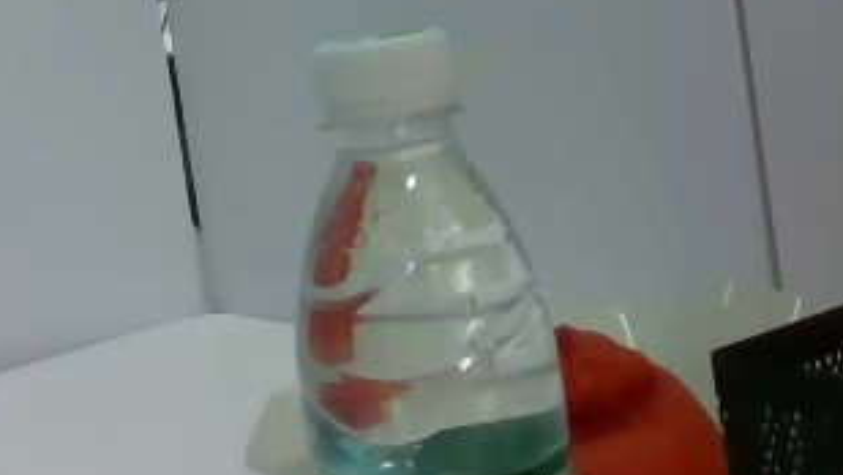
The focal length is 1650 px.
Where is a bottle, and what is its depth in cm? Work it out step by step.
Location: (429, 350)
Opposite edges: (303, 384), (555, 351)
Span in pixels = √((555 - 303)² + (384 - 351)²) = 254 px
Physical span ≈ 5.6 cm
Depth = focal length · physical span / span in pixels = 1650 · 5.6 / 254 = 36.4 cm
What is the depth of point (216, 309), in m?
0.943
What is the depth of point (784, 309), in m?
0.567
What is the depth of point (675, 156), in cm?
66.1
